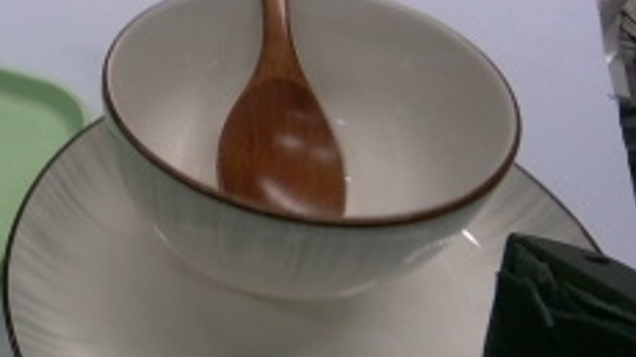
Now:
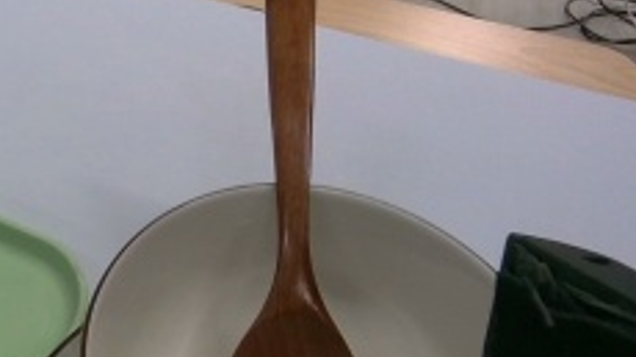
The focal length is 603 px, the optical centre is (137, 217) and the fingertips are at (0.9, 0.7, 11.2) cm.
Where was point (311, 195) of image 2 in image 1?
out of view
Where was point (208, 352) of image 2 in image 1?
[207, 133]
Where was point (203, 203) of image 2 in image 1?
out of view
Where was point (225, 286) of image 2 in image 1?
[217, 84]
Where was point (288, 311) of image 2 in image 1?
[274, 78]
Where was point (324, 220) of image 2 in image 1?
[306, 15]
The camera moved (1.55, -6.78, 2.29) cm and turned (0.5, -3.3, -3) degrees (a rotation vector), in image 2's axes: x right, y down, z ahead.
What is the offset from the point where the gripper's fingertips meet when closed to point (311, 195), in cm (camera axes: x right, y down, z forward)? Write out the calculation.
Same point in image 1: out of view, so can't triangulate
Depth by eye ~ 18.2 cm
Right of the camera = (x - centre x) * depth / focal length = (311 - 137) * 18.2 / 603 = 5.3 cm
Down from the camera = (y - centre y) * depth / focal length = (195 - 217) * 18.2 / 603 = -0.7 cm
Offset = (right, down, depth) - fingertips = (5.3, -0.7, 18.2) - (0.9, 0.7, 11.2) = (4.4, -1.4, 7.0) cm
Is that point where the fingertips would close? no
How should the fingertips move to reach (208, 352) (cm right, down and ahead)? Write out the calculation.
Same point in image 1: (207, 133)
Lens distortion: small
Corrected for the turn = (207, 133) rotated by (-0.5, 3.3, 3) degrees = (247, 142)
Parallax in y = 142 - 352 = -210 px
Pixels from centre = 142 - 217 = -75 px
Depth = (focal length * move down - pixels from centre * move ahead) / parallax = (603 * (-6.78) - (-75) * 2.29) / (-210) = (-4088.34 - (-171.75)) / (-210) = -3916.59 / (-210) = 18.7 cm
Right of the camera = (x - centre x) * depth / focal length = (208 - 137) * 18.7 / 603 = 2.2 cm
Down from the camera = (y - centre y) * depth / focal length = (352 - 217) * 18.7 / 603 = 4.2 cm
Offset = (right, down, depth) - fingertips = (2.2, 4.2, 18.7) - (0.9, 0.7, 11.2) = (1.3, 3.5, 7.5) cm
Is that point where the fingertips would close? no
